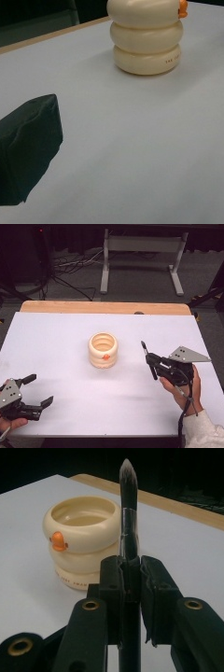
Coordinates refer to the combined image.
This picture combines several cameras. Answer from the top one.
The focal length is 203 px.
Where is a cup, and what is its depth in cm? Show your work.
Pixel: (146, 39)
Edge pixels: (111, 37), (181, 37)
Size in the image = 181 - 111 = 70 px
Physical size ~ 9.4 cm
Depth = focal length * physical size / size in the image = 203 * 9.4 / 70 = 27.3 cm
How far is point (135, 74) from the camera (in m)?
0.296
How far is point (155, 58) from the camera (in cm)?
27.3
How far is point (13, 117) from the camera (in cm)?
7.2
